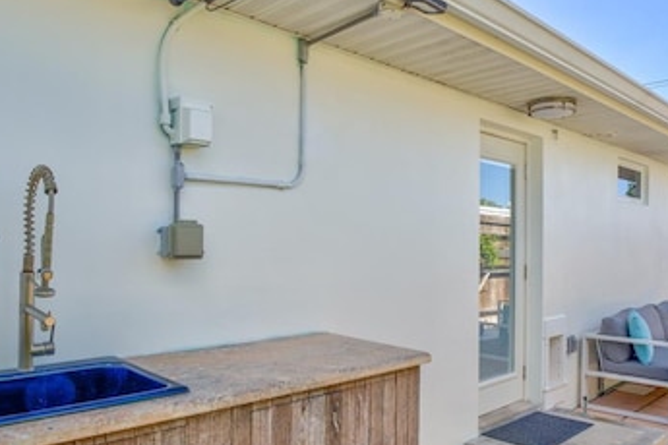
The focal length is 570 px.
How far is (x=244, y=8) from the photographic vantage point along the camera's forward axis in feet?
8.31

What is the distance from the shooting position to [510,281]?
4.39 m

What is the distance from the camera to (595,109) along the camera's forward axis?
4.00 m

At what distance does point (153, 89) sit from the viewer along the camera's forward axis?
7.65 feet

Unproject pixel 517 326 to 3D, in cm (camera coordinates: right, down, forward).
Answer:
(148, 83, 440)

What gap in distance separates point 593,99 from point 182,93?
2.74 m

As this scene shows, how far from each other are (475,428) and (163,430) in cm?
263

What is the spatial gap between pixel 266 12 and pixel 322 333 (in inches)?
61.2

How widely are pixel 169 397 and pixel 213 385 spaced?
0.60ft

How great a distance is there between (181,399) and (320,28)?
1.83 m

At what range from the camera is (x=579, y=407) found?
4.76 metres

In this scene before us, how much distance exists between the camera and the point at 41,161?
2.05 metres

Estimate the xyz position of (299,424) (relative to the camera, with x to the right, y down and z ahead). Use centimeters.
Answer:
(-12, 71, 197)

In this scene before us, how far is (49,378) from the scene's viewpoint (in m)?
1.93

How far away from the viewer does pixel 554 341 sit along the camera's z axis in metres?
4.53

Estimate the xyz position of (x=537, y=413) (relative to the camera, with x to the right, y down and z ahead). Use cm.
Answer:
(155, 145, 417)

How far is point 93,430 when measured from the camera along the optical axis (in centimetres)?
148

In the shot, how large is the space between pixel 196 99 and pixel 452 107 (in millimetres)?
1856
